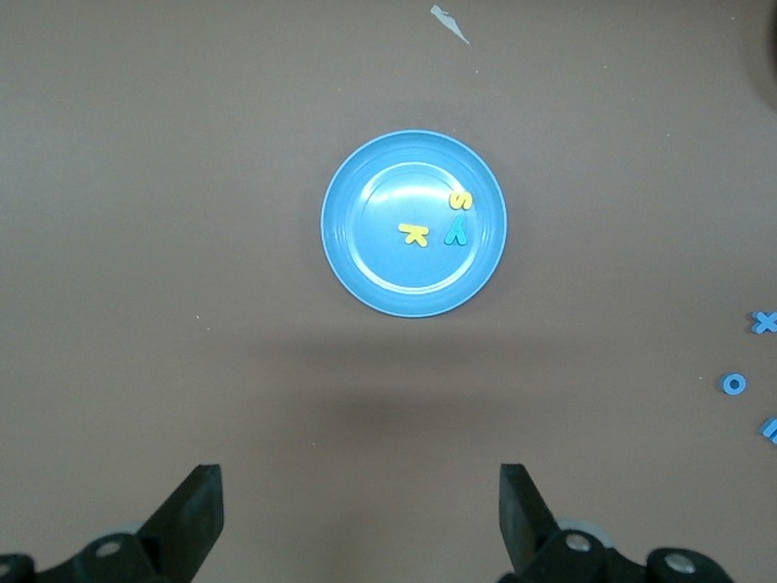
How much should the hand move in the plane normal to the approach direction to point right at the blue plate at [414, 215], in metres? The in-plane displacement from the gripper axis to the blue plate at [414, 215] amounts to 0.034 m to the right and 0.120 m up.
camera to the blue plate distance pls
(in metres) It's roughly 0.515 m from the lens.
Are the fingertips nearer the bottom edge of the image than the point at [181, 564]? No.
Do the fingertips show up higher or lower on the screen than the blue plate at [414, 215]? In the picture, the fingertips appear lower than the blue plate at [414, 215].
